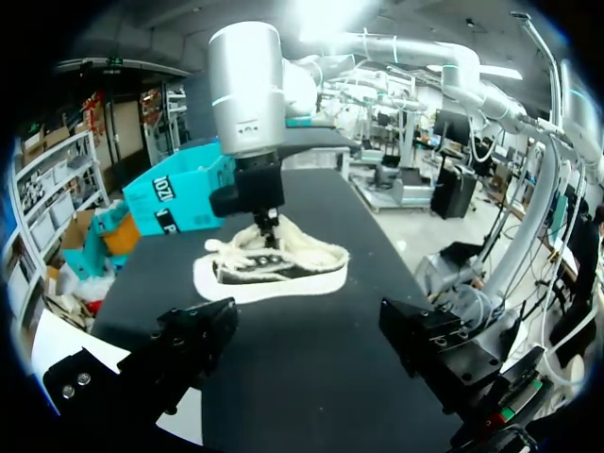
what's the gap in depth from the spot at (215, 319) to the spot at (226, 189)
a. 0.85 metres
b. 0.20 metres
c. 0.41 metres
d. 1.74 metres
b. 0.20 metres
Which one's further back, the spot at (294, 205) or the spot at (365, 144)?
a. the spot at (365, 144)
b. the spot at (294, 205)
a. the spot at (365, 144)
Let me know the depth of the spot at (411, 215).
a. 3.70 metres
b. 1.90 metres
b. 1.90 metres
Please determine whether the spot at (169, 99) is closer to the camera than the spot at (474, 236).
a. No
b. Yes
a. No
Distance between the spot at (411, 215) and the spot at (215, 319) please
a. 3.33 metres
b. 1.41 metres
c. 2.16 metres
c. 2.16 metres
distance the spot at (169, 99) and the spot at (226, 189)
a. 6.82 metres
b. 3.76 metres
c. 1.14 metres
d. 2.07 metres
b. 3.76 metres
